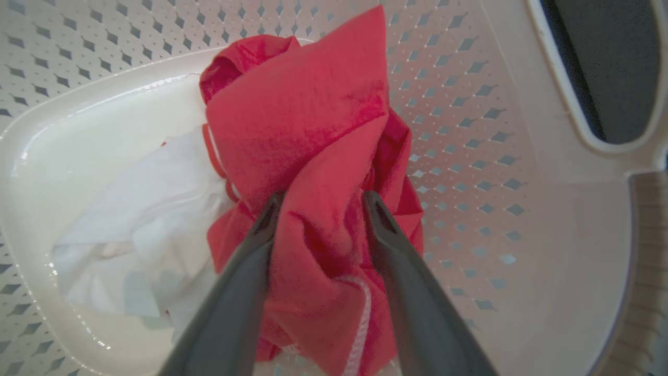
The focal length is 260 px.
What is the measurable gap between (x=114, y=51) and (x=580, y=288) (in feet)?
0.820

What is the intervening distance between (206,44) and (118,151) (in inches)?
3.56

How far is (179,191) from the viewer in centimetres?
17.0

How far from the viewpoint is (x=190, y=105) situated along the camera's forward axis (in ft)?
0.577

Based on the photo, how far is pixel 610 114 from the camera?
0.787 ft

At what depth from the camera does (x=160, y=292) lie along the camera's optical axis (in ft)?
0.531

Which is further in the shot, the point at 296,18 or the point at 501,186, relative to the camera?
the point at 296,18

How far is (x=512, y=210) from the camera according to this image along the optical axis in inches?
4.71

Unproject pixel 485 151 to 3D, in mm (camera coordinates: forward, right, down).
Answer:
(123, 74, -14)

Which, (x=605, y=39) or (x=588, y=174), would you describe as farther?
(x=605, y=39)

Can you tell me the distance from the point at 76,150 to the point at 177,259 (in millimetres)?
94

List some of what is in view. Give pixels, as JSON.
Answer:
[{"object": "red garment", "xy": [313, 115]}]

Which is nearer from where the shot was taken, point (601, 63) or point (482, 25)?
point (482, 25)

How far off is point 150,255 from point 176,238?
0.060 feet

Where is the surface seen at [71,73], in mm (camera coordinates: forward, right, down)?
(137, -148, -60)

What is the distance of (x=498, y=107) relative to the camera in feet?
0.369

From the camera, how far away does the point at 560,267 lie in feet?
0.327

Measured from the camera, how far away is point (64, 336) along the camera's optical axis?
147 mm
